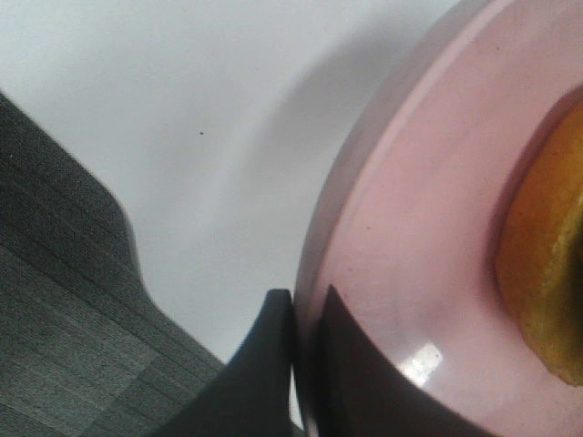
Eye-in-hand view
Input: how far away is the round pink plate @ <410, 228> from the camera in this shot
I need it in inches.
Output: About 4.8 in from the camera.
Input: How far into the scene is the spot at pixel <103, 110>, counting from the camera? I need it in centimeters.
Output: About 16.4 cm.
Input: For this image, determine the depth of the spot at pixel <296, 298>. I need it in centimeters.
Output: It's roughly 10.5 cm from the lens.
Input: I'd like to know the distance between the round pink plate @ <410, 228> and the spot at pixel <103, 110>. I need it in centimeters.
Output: Looks like 11.5 cm.
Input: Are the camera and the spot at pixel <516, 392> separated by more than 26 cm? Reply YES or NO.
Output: NO.
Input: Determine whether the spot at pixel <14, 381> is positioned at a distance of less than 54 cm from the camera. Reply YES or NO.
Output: NO.
